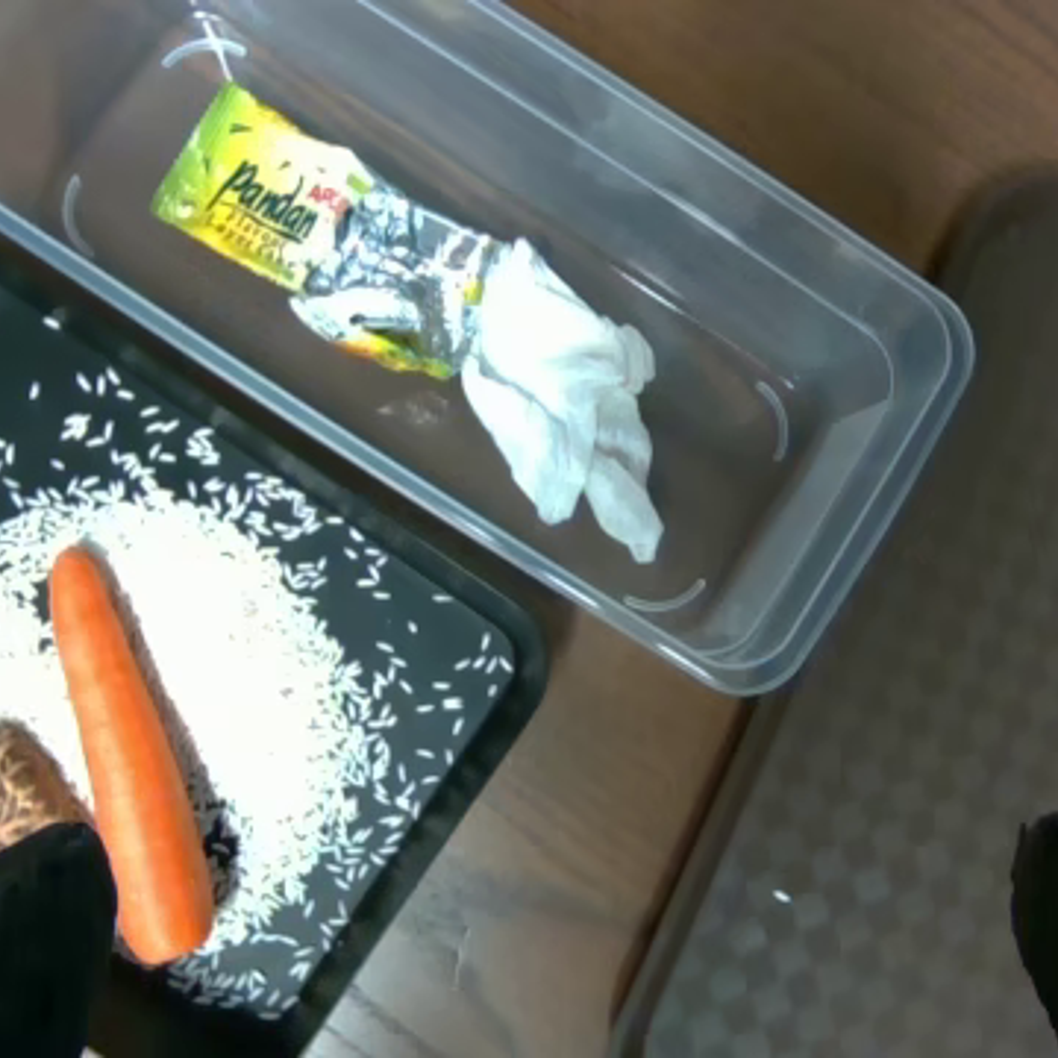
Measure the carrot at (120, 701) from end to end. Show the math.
Actual span ≈ 14.1 cm
Edges: (87, 550), (176, 955)
Span in pixels = √((176 - 87)² + (955 - 550)²) = 415 px
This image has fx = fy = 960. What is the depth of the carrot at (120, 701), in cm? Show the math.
Distance from the camera = focal length · actual span / span in pixels = 960 · 14.1 / 415 = 32.6 cm
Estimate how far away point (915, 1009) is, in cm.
34.7
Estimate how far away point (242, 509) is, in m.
0.347
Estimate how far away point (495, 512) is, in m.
0.354
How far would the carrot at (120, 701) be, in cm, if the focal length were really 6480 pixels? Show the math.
Distance from the camera = focal length · actual span / span in pixels = 6480 · 14.1 / 415 = 220.2 cm
